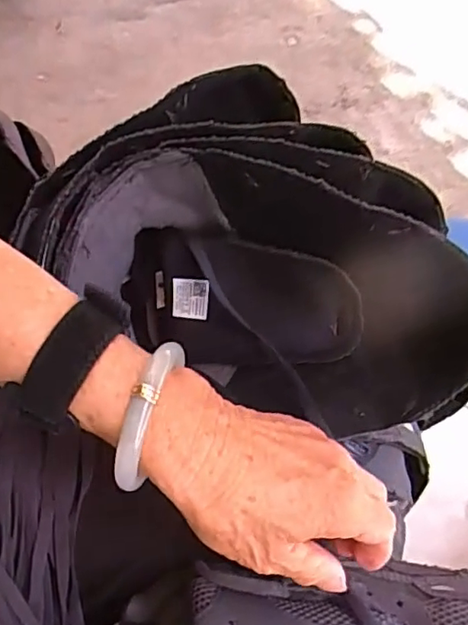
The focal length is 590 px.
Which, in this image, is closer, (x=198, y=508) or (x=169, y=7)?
(x=198, y=508)

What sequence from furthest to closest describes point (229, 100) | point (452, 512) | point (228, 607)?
1. point (452, 512)
2. point (229, 100)
3. point (228, 607)

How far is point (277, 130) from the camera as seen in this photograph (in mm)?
354

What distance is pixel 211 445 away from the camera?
0.238 m

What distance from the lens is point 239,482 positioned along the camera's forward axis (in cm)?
23.7

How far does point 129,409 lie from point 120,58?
106.7 cm

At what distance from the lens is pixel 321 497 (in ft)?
0.808

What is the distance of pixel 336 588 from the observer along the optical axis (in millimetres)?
282

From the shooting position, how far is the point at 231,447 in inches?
9.56

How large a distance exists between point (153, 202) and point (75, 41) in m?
0.966

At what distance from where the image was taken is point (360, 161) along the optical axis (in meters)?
0.351

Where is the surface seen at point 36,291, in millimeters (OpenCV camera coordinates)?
(-79, -8, 232)

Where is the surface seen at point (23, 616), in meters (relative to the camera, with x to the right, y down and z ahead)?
(-0.110, 0.159, 0.284)

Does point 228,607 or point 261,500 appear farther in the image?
point 228,607

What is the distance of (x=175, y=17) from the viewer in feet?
4.056

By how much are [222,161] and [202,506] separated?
0.188 meters

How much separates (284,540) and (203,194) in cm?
21.1

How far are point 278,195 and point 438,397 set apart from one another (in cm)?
13.9

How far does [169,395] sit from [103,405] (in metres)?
0.027

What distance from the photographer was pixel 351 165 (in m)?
0.352

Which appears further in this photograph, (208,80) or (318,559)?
(208,80)

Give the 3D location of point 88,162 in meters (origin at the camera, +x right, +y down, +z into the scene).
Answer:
(-0.087, -0.088, 0.355)

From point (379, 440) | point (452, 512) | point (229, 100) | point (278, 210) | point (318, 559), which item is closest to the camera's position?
point (318, 559)
